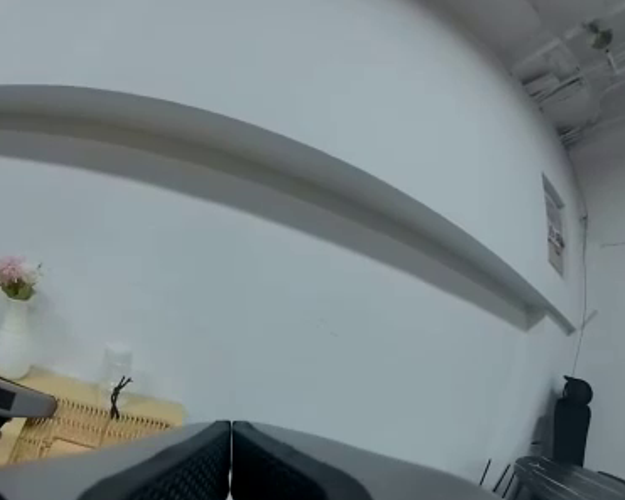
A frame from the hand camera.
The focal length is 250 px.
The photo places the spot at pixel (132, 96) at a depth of 48.2 cm.
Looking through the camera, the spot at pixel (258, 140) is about 64.1 cm away.
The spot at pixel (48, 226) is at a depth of 45.6 cm.
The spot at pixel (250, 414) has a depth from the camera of 61.3 cm.
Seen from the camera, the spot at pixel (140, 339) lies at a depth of 52.2 cm.
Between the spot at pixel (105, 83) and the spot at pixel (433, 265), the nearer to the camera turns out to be the spot at pixel (105, 83).
